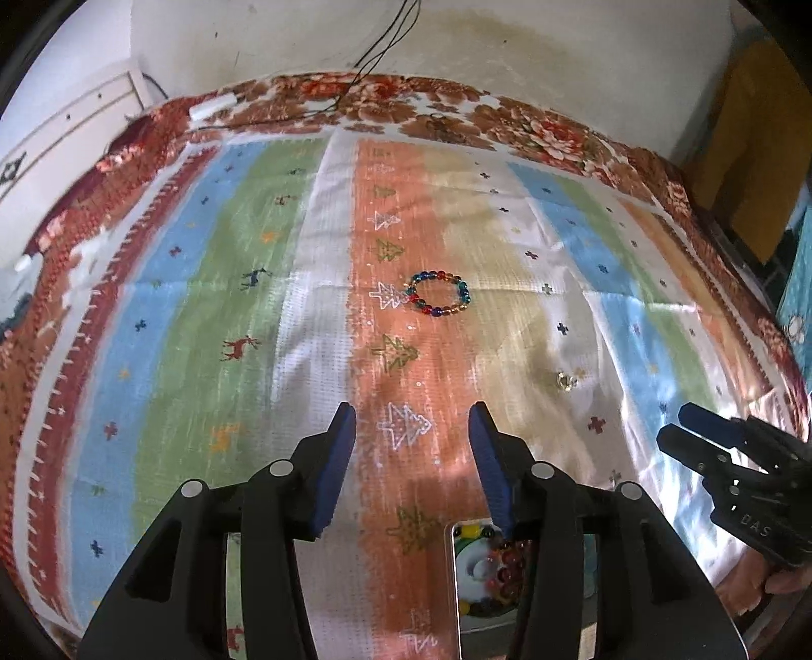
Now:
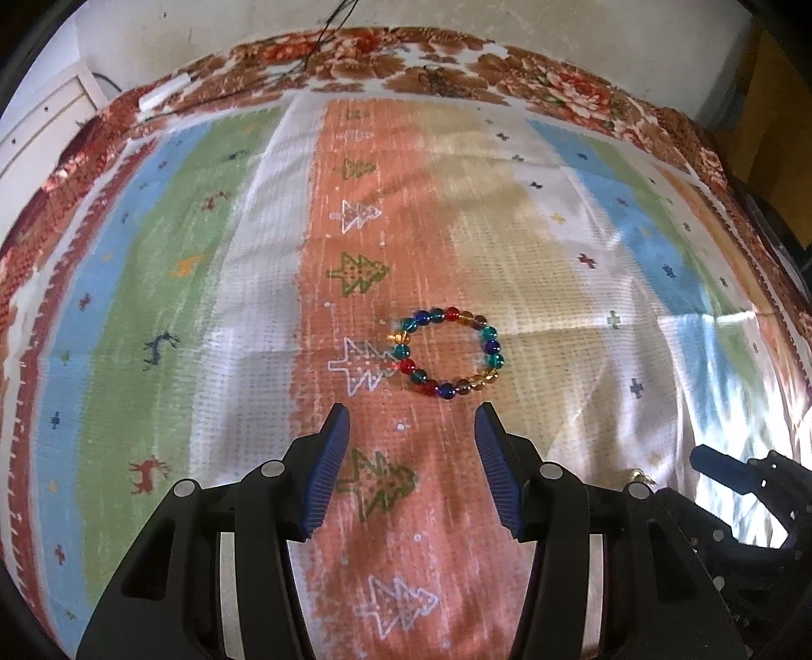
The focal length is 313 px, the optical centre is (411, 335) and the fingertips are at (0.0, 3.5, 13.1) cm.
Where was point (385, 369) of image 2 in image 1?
[402, 299]
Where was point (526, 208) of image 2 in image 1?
[493, 223]
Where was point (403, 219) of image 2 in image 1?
[413, 225]
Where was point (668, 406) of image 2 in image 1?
[588, 343]
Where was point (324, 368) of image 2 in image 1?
[366, 295]
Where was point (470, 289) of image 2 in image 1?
[452, 264]
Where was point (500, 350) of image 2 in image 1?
[468, 294]
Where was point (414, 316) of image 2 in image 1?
[419, 274]
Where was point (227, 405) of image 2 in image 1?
[305, 309]
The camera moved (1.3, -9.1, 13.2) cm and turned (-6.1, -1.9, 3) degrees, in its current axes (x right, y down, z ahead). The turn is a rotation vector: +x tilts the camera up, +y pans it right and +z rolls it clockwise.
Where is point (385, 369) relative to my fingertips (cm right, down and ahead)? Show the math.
Match in image 1: (402, 299)
Lens distortion: small
With the camera's turn undone = (402, 299) rotated by (6.1, 1.9, -3) degrees = (410, 265)
Disparity in y = 265 − 369 = -104 px
Pixels from centre = 265 − 335 = -70 px
Depth = (focal length × move down − pixels from centre × move ahead) / disparity = (313 × (-9.1) − (-70) × 13.2) / (-104) = (-2848.3 − (-924)) / (-104) = -1924.3 / (-104) = 18.5 cm
Right of the camera = (x − centre x) × depth / focal length = (385 − 411) × 18.5 / 313 = -1.5 cm
Down from the camera = (y − centre y) × depth / focal length = (369 − 335) × 18.5 / 313 = 2.0 cm
From the fingertips = (right, down, depth) − fingertips = (-1.5, 2.0, 18.5) − (0.0, 3.5, 13.1) = (-1.5, -1.5, 5.4) cm
Is that point where the fingertips would close? no
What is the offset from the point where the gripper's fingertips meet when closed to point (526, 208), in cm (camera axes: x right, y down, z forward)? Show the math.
Match in image 1: (493, 223)
Lens distortion: significant, but it mostly cancels in the depth
With the camera's turn undone = (493, 223) rotated by (6.1, 1.9, -3) degrees = (501, 178)
Disparity in y = 178 − 208 = -30 px
Pixels from centre = 178 − 335 = -157 px
Depth = (focal length × move down − pixels from centre × move ahead) / disparity = (313 × (-9.1) − (-157) × 13.2) / (-30) = (-2848.3 − (-2072.4)) / (-30) = -775.9 / (-30) = 25.9 cm
Right of the camera ≈ 10.7 cm
Down from the camera ≈ -11.8 cm
From the fingertips = (right, down, depth) − fingertips = (10.7, -11.8, 25.9) − (0.0, 3.5, 13.1) = (10.7, -15.3, 12.8) cm
Is that point where the fingertips would close? no
